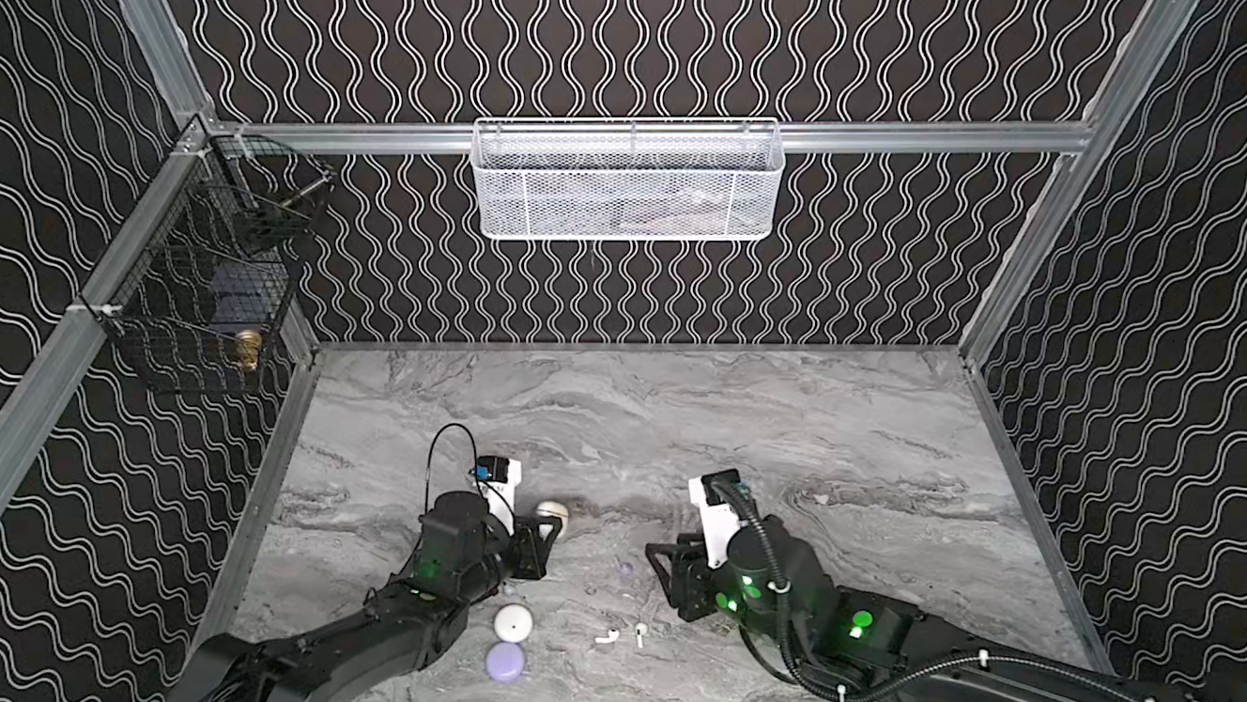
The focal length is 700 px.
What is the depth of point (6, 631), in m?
0.640
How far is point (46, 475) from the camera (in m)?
0.690
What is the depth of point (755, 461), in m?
1.084
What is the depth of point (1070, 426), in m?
1.017
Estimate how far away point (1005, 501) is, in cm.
103.5
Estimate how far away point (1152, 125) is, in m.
0.868
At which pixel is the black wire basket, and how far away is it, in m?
(199, 285), 0.952 m
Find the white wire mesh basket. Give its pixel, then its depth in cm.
(685, 187), 96.7 cm
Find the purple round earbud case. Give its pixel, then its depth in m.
(506, 660), 0.874 m
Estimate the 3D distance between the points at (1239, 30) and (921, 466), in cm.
61.9
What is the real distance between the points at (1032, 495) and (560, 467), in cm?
73.9
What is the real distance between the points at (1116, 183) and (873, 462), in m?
0.485
